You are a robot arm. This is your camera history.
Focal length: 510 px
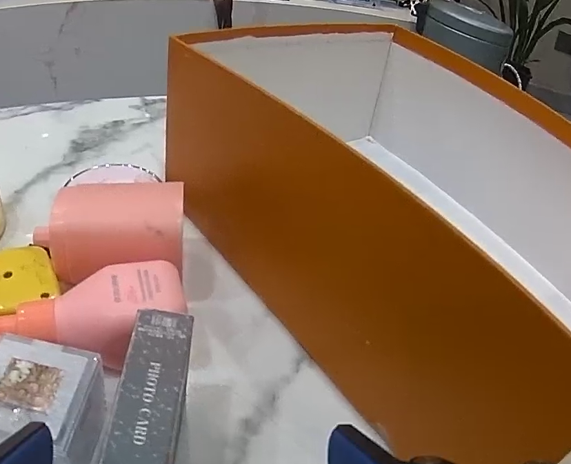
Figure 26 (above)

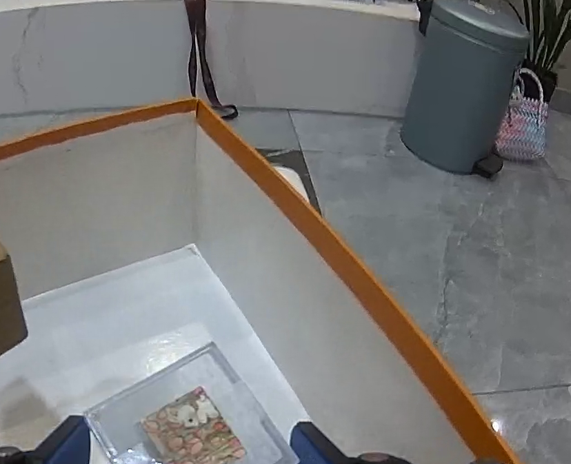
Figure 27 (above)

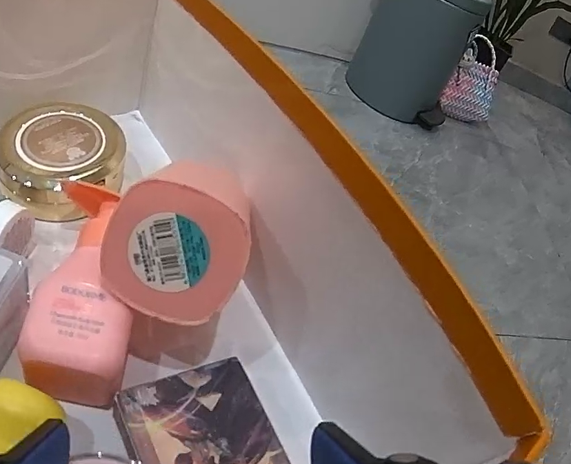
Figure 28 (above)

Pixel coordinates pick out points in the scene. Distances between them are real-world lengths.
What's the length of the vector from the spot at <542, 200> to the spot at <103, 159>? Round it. approx 138 centimetres
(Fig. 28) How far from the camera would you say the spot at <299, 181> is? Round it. It's about 23 centimetres away.
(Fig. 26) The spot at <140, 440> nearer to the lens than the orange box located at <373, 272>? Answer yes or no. Yes
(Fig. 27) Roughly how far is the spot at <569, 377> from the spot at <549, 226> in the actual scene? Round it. Somewhere around 45 centimetres.
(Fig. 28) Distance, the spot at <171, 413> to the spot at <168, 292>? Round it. Close to 5 centimetres.
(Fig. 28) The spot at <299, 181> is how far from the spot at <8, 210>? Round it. It comes to 13 centimetres.
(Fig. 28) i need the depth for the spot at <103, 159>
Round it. It's roughly 27 centimetres from the lens.
